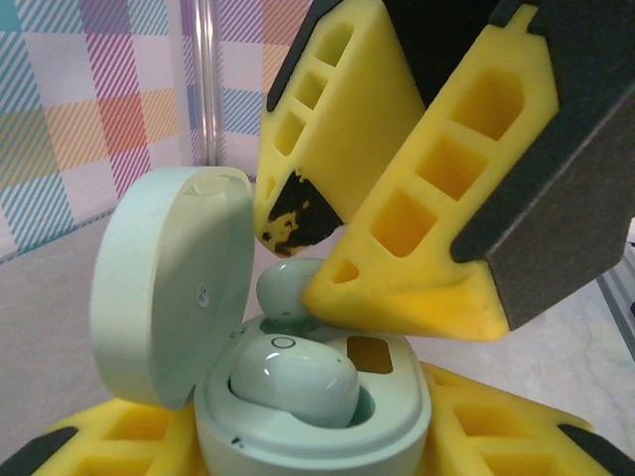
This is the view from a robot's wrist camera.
I'm checking: point (x=392, y=62) further than 4 centimeters from the camera? True or false?
true

Order point (x=559, y=425) and point (x=367, y=154) by distance to the camera: which is closest?
point (x=559, y=425)

Checking: how far is point (x=29, y=199) from my camera right now, in cm? A rough figure will do.
about 52 centimeters

When you look at this picture and think about how far things are from the camera, which would you say is nearer, point (x=290, y=37) or point (x=439, y=321)?
point (x=439, y=321)

What's the camera's distance to point (x=630, y=134), in cm? A rough figure will do.
about 5 centimeters

Could you work out the distance between point (x=559, y=425) and point (x=367, y=154), in cm? A rough figure will do.
about 7 centimeters

How far do you reckon point (x=290, y=37) is from point (x=29, y=199), in cm? A rough figure will do.
about 50 centimeters

So how far is point (x=392, y=62) from point (x=439, y=321), in cm? A rough figure will do.
about 6 centimeters

